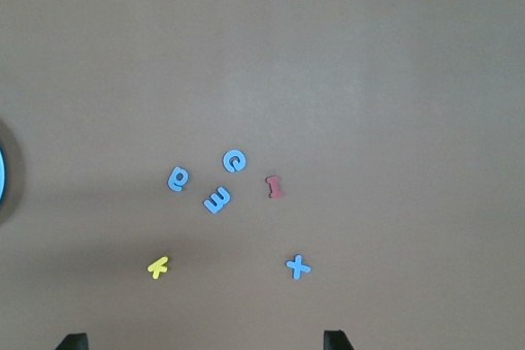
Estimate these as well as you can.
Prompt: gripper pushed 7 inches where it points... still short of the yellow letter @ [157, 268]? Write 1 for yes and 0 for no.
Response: 1

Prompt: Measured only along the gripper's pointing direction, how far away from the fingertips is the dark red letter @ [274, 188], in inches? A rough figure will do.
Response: 17 inches from the fingertips.

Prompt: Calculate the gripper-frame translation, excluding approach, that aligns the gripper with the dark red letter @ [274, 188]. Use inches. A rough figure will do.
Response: Roughly 3 inches right and 1 inch up.

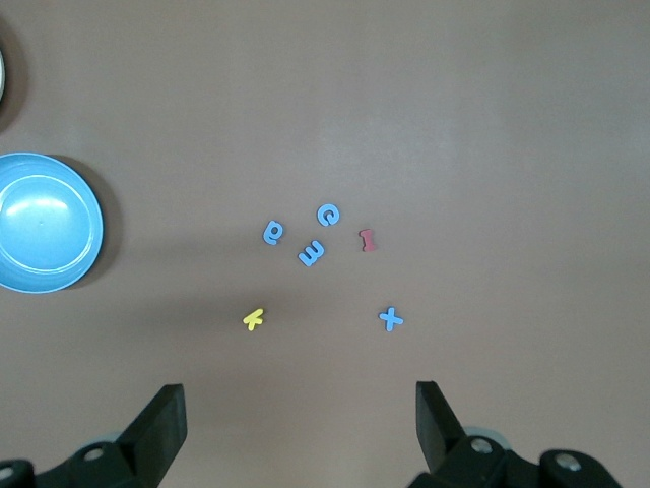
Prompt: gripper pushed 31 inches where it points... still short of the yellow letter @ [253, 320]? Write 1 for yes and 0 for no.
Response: 0

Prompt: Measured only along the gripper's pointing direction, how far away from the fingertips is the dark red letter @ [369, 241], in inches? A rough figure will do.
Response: 17 inches from the fingertips.

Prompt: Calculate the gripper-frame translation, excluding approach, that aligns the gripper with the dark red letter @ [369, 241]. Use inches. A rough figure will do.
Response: Roughly 3 inches right and 1 inch up.

